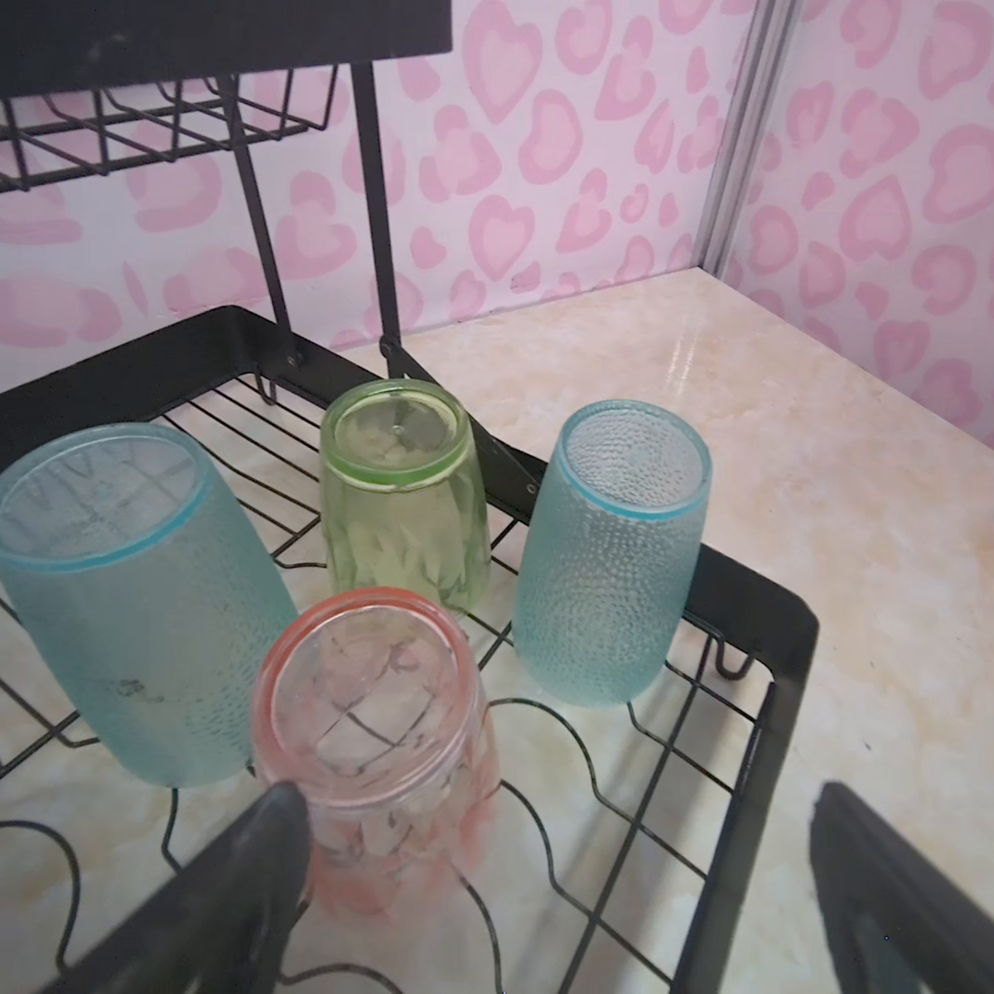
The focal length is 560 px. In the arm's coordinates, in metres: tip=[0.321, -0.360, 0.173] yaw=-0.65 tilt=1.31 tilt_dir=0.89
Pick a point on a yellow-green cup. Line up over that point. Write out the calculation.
Yellow-green cup: at (402, 516)
Going straight down, the gripper lands at: (505, 993)
Gap right in the picture ≈ -0.055 m
Gap up in the picture ≈ 0.125 m
Picture right, in the arm's axes = (cos(yaw), sin(yaw)) = (cos(-0.65), sin(-0.65)) = (0.796, -0.605)
Picture up, in the arm's axes = (-sin(yaw), cos(yaw)) = (0.605, 0.796)
Move = gap right × picture right + gap up × picture up = -0.055 × (0.796, -0.605) + 0.125 × (0.605, 0.796) = (0.032, 0.133) m
Goal = tip + move = (0.321, -0.360) + (0.032, 0.133) = (0.353, -0.227) m
Distance to move = √(0.032² + 0.133²) = 0.137 m
Already lined up (within 0.02 m)? 0.137 ≥ 0.02, so no
